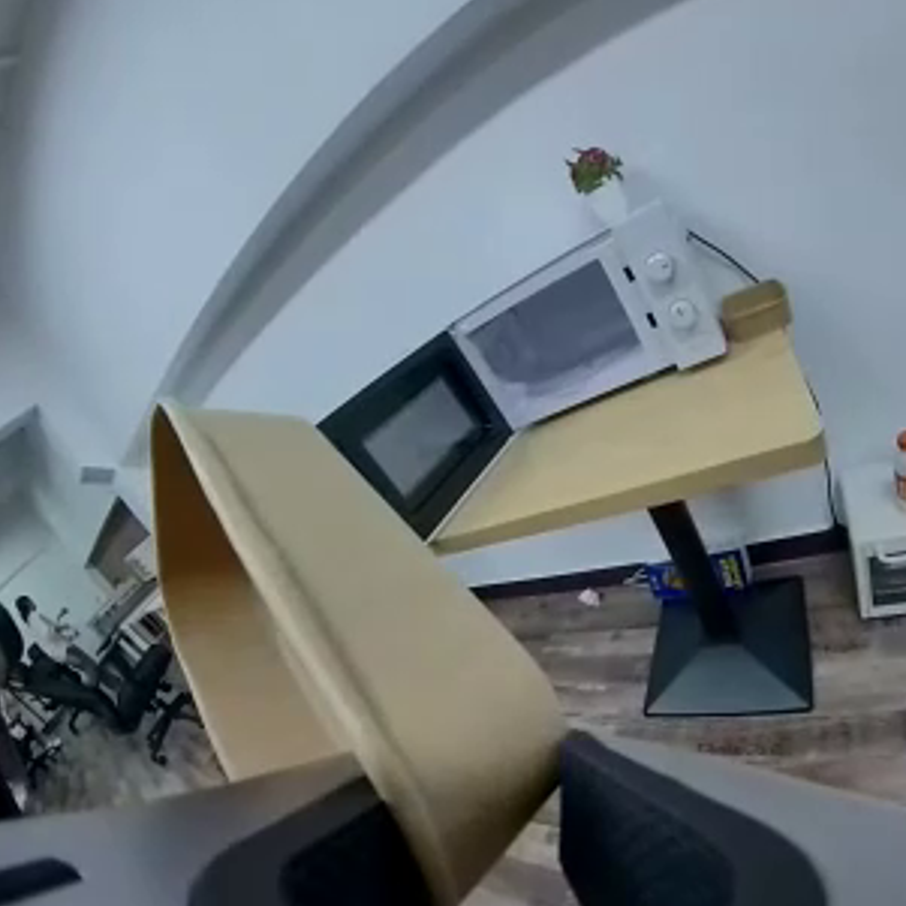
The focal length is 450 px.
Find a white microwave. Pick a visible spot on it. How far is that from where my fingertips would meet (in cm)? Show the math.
Where the fingertips would meet: pixel (481, 730), depth ≈ 10.7 cm
White microwave: pixel (621, 308), depth ≈ 68.9 cm
Forward = object depth - fingertip depth = 68.9 - 10.7 = 58.2 cm
Right of the fingertips ≈ 18.9 cm
Down from the fingertips ≈ -39.2 cm
Distance = √(forward² + right² + down²) = √(58.2² + 18.9² + (-39.2)²) = 72.7 cm
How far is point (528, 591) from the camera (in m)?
1.76
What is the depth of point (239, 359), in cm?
153.4
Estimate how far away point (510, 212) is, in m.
0.91
